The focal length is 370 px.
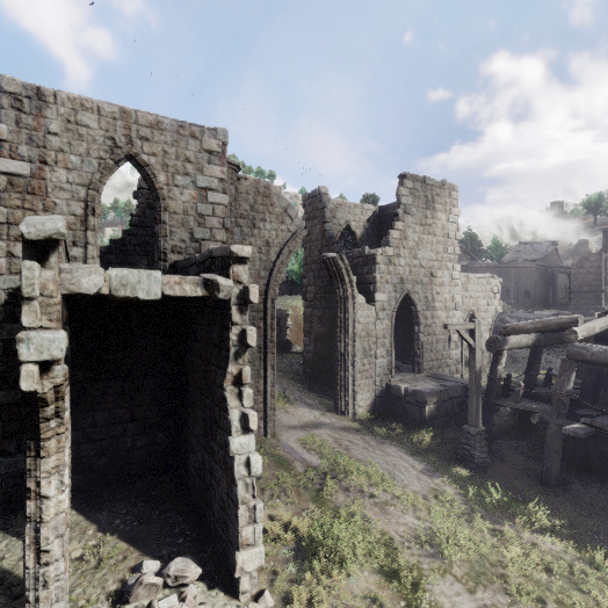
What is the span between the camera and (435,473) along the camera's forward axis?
1155cm

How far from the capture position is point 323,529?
8.60m

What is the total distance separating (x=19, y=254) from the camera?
9419 mm

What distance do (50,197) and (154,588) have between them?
9.41 metres

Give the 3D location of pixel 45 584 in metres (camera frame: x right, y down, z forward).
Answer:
(-3.92, 4.25, 5.69)

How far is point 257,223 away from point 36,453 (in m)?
9.61

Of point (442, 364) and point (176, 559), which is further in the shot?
point (442, 364)

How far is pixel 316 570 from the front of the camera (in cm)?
760

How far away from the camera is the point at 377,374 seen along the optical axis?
16.5 meters

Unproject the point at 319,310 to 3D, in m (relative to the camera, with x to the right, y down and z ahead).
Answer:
(0.86, 0.33, 20.16)

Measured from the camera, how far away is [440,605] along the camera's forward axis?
7100 mm

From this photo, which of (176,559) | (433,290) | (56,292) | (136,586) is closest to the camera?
(56,292)

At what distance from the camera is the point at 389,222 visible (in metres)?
23.4

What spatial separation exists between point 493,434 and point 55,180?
17.0 metres

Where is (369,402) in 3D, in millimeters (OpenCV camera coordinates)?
(2879, 4285, 16395)

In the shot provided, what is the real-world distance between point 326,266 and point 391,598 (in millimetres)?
10959

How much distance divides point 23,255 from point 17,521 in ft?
25.9

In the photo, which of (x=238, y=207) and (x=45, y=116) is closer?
(x=45, y=116)

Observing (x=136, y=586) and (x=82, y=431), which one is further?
(x=82, y=431)

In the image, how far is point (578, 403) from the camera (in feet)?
42.0

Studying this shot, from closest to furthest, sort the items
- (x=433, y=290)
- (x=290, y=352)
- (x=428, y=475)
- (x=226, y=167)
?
(x=428, y=475) → (x=226, y=167) → (x=433, y=290) → (x=290, y=352)

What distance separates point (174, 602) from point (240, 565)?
3.92ft

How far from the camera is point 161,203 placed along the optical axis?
11.2m
